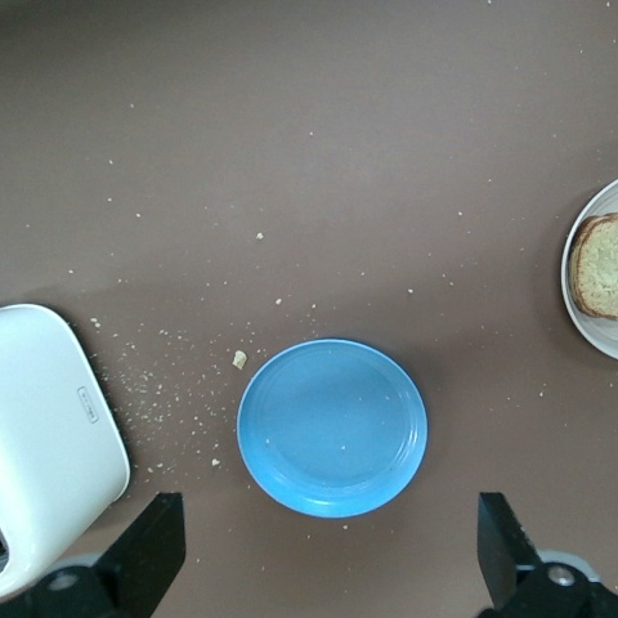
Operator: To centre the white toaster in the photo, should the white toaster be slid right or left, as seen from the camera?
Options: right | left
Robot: right
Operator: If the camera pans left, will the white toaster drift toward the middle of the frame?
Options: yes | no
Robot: yes
